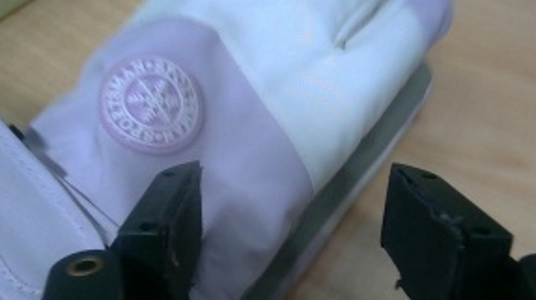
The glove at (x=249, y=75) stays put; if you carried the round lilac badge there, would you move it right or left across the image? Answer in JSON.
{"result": "right"}

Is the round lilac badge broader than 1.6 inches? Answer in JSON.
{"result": false}

